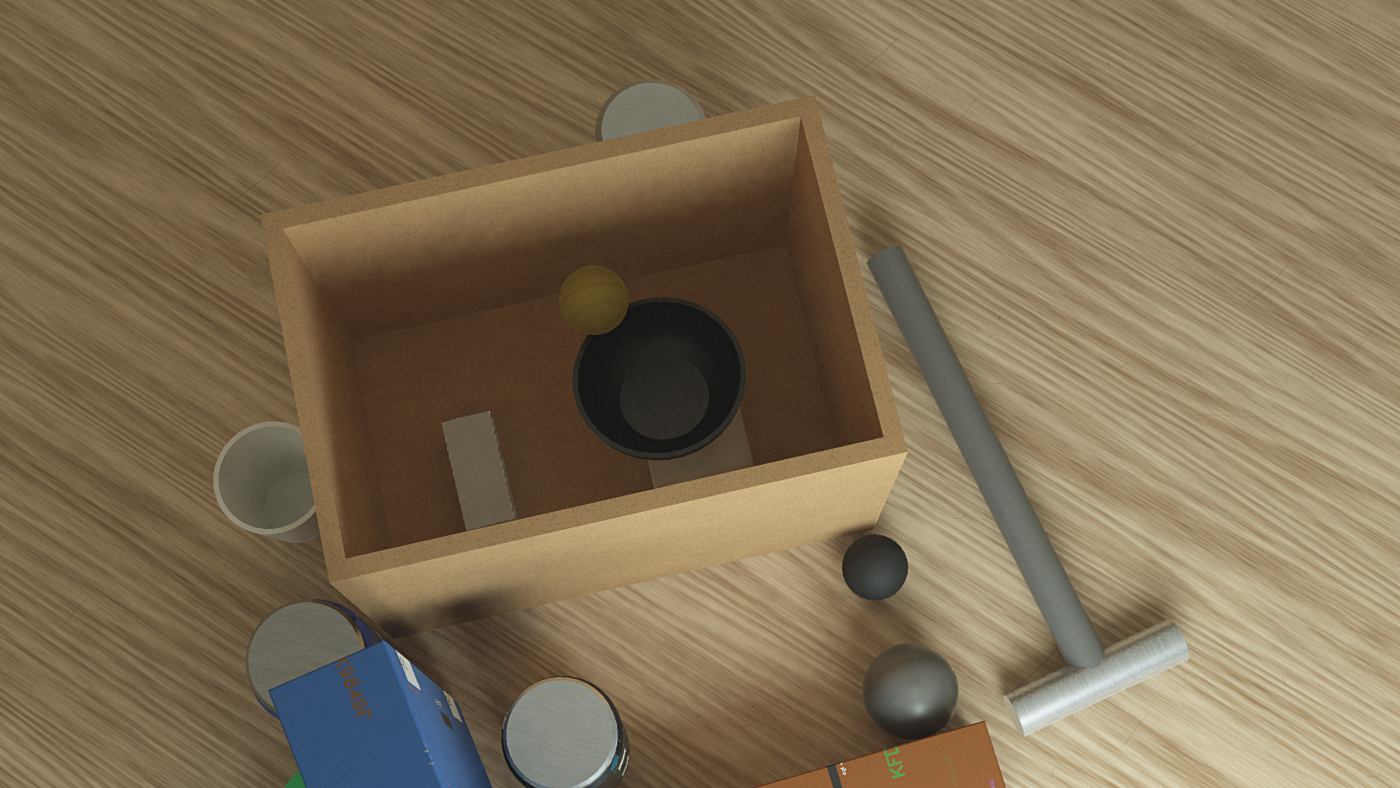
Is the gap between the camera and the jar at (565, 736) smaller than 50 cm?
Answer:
No.
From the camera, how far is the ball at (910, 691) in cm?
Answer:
118 cm.
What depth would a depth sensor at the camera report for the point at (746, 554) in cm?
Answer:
124 cm.
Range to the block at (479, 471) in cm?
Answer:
123 cm.
